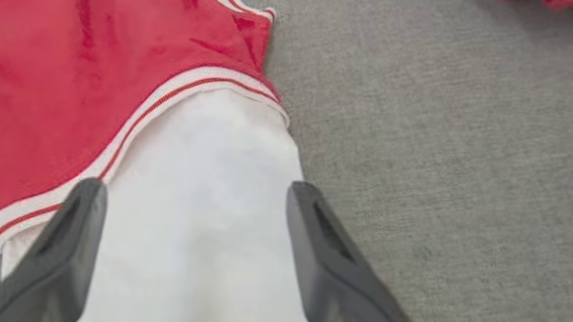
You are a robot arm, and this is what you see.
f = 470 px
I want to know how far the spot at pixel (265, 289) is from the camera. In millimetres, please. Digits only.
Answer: 172
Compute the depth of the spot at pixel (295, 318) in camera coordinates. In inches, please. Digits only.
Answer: 6.6
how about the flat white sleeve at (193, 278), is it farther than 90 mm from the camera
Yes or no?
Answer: yes
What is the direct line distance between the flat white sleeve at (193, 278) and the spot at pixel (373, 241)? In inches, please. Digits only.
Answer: 2.7
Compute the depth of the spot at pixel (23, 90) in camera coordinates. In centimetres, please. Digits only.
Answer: 23.8
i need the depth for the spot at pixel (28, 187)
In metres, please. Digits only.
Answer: 0.196
